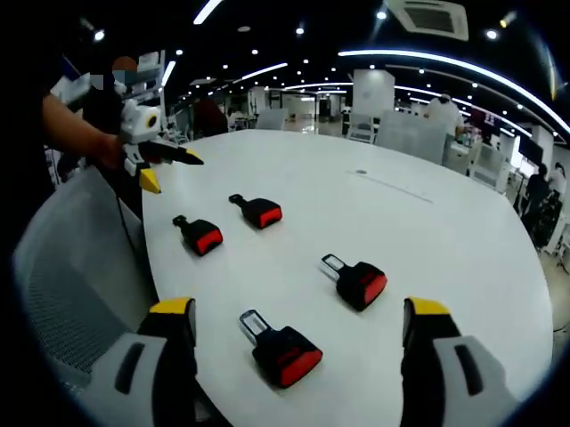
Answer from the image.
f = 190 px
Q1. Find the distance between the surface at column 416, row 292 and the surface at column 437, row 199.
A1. They're about 37.5 centimeters apart.

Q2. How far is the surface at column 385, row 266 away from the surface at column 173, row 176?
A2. My estimate is 73.0 centimeters.

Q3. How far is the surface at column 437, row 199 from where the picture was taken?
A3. Approximately 42.1 centimeters.

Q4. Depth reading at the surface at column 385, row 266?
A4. Somewhere near 24.0 centimeters.

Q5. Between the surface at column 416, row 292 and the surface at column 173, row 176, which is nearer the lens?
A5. The surface at column 416, row 292 is the nearer one.

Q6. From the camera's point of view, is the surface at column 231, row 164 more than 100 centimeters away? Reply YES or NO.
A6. NO

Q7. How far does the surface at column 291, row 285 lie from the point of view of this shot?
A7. Roughly 22.2 centimeters from the viewpoint.

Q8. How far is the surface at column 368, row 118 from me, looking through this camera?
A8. I'd say 264.5 centimeters.

